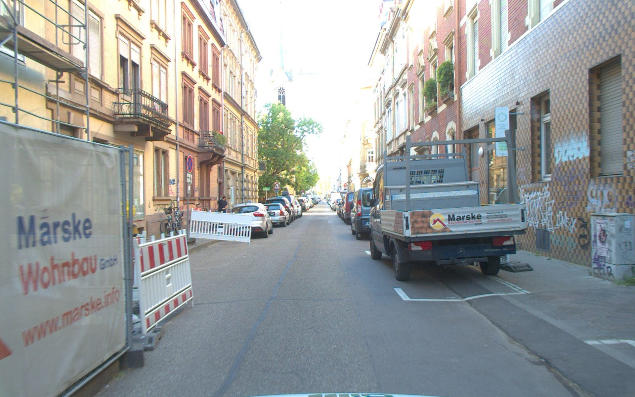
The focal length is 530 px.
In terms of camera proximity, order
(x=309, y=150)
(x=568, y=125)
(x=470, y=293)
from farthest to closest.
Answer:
(x=309, y=150) → (x=568, y=125) → (x=470, y=293)

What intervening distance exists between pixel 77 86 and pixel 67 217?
1236 cm

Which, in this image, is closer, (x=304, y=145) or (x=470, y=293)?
(x=470, y=293)

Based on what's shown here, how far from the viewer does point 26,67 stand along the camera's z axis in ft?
40.2

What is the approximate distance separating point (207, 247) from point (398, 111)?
22908mm

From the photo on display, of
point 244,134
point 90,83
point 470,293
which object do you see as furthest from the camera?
point 244,134

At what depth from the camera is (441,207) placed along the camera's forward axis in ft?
29.3

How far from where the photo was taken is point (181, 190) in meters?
25.3

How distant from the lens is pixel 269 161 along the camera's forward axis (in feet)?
216

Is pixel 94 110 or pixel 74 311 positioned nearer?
pixel 74 311

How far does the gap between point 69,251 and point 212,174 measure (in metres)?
28.9

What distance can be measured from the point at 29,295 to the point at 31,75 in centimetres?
1085

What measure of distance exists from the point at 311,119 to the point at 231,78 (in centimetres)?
2742

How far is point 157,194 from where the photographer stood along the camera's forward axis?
872 inches

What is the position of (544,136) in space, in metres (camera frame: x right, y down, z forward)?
(5.51, -1.39, 13.27)

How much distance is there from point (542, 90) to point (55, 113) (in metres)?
12.0

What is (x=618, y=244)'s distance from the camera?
28.3 feet

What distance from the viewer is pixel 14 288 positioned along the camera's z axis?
3190 mm

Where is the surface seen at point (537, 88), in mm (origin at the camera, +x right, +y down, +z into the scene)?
(5206, -2458, 12937)

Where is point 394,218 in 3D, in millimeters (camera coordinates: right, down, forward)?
(1403, 437, 10479)

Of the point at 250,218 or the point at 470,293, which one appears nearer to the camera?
the point at 470,293

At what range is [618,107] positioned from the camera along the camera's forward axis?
9.80 meters

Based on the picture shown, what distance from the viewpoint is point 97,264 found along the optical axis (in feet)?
14.1
